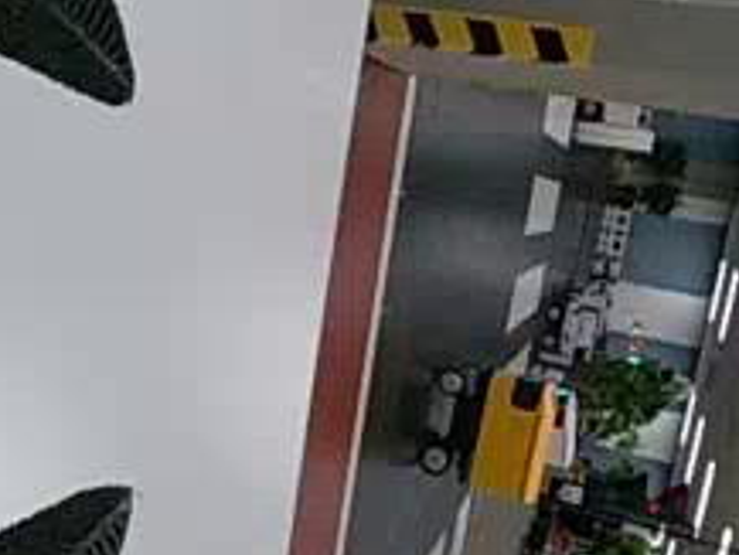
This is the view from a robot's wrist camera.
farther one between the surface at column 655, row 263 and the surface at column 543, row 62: The surface at column 655, row 263.
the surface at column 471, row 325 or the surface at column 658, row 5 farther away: The surface at column 471, row 325.
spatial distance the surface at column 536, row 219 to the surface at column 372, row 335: 13.5 ft.
